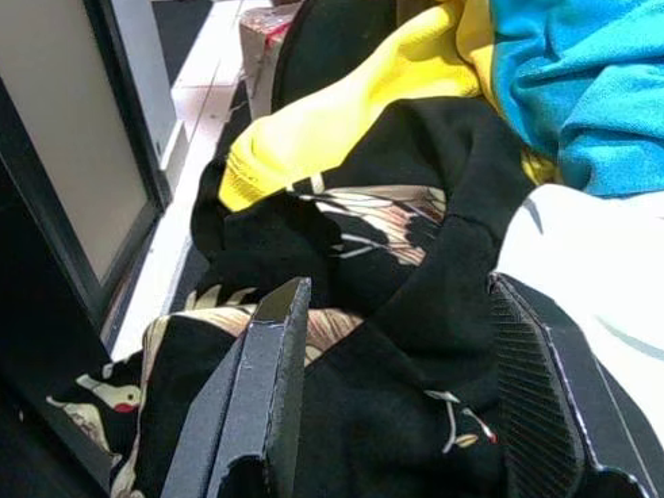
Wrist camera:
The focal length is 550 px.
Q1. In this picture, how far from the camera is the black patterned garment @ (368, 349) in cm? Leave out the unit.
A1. 15.8

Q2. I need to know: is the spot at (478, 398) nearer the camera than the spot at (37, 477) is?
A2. Yes

